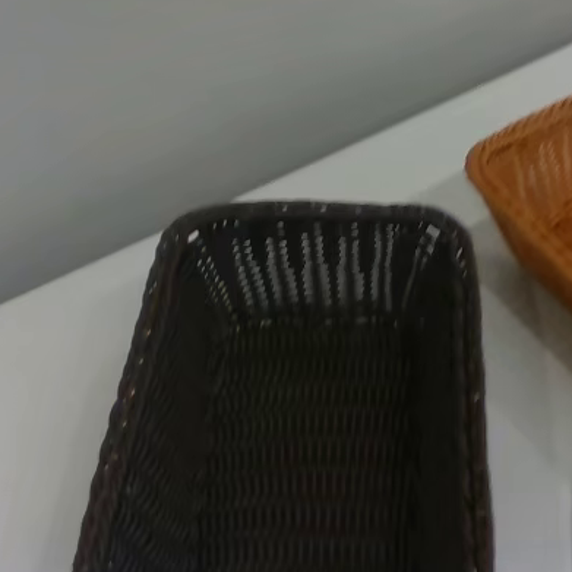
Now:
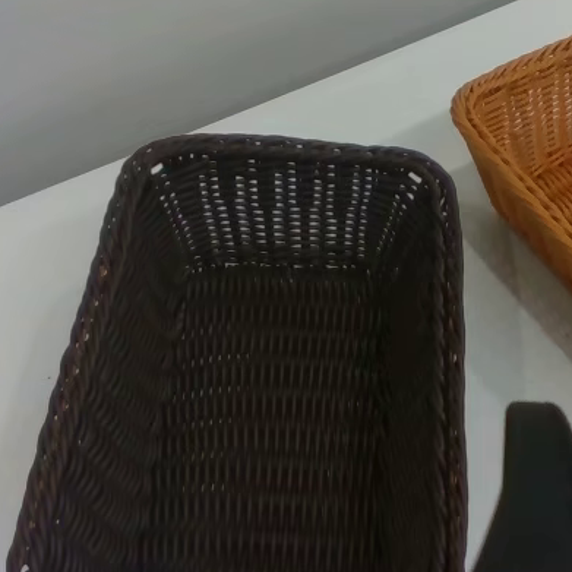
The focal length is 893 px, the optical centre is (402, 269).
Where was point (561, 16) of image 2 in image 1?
[571, 75]
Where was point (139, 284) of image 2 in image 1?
[181, 343]
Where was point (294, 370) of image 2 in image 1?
[329, 419]
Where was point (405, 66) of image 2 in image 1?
[425, 129]
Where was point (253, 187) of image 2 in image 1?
[283, 249]
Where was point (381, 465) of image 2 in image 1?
[414, 506]
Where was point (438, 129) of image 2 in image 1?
[458, 186]
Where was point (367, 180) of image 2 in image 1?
[389, 237]
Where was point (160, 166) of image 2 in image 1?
[196, 233]
